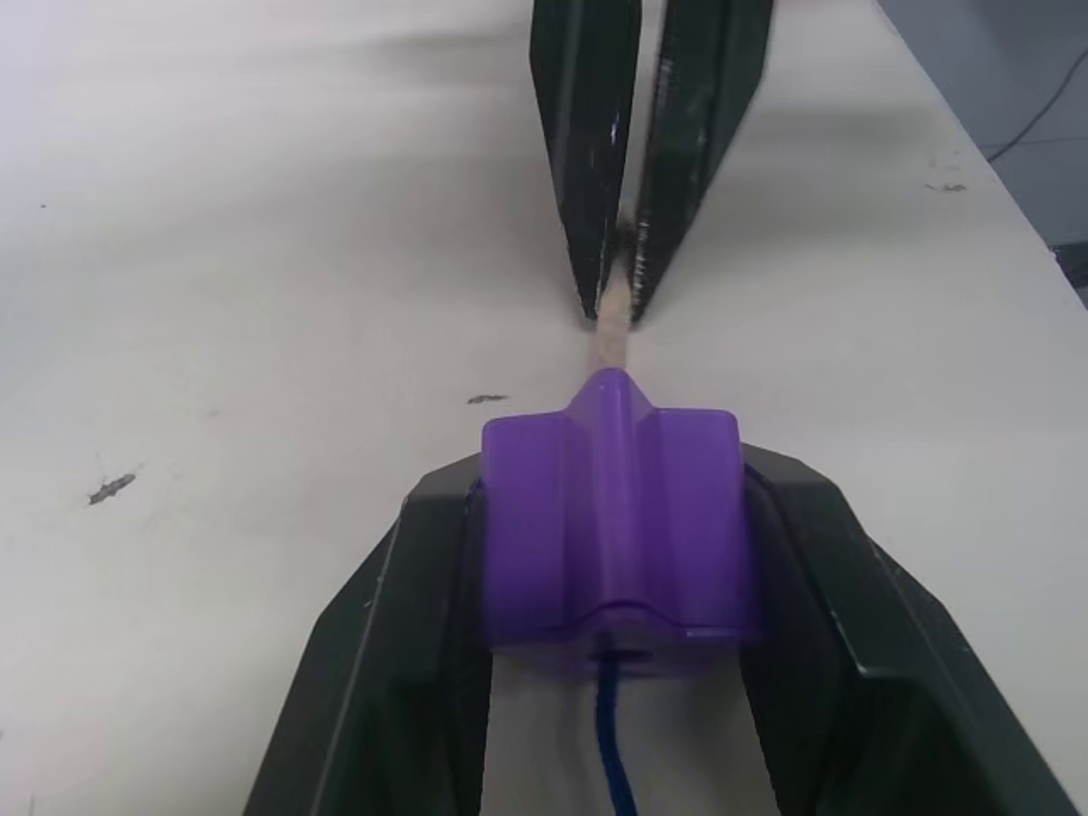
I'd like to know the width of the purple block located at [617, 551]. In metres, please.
Probably around 0.029 m.
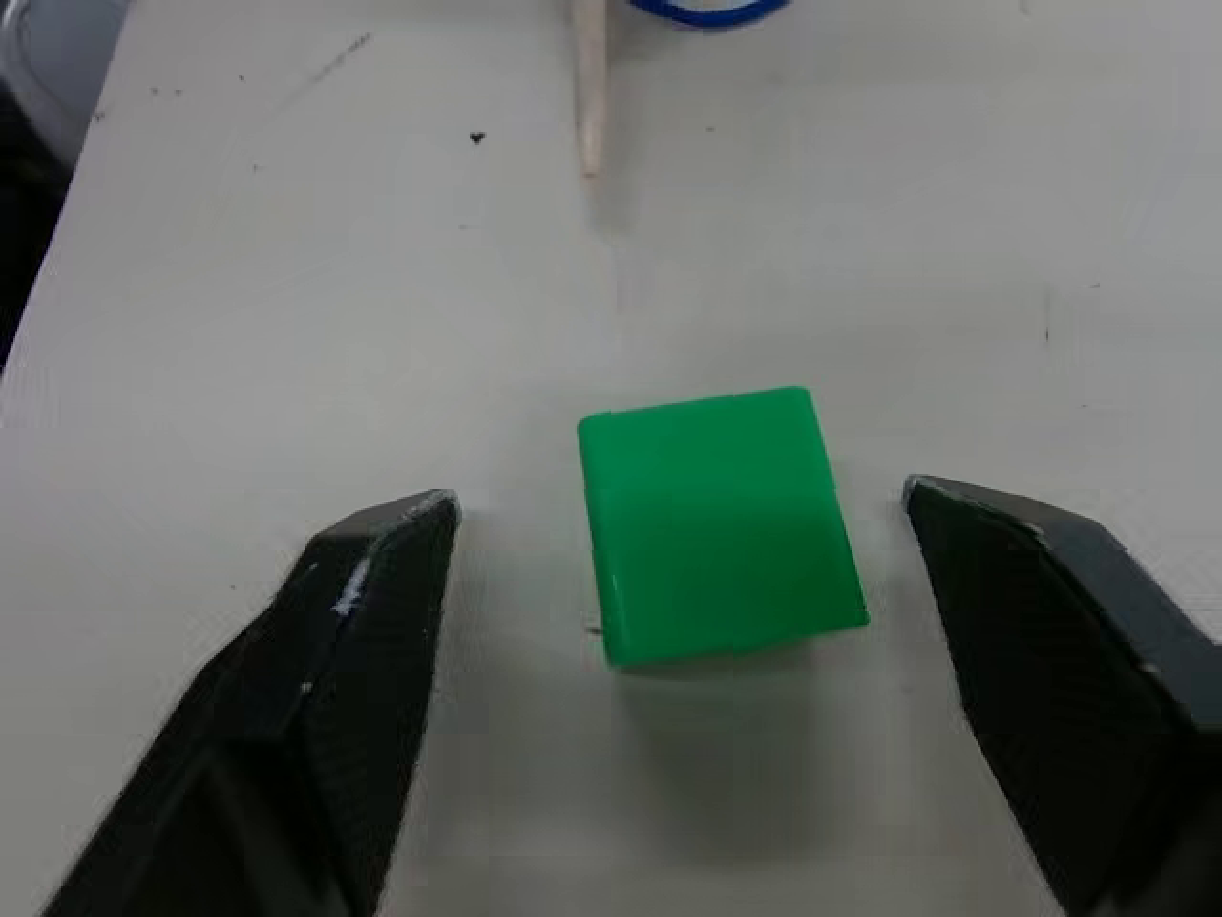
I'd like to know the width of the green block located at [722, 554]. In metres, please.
Probably around 0.029 m.
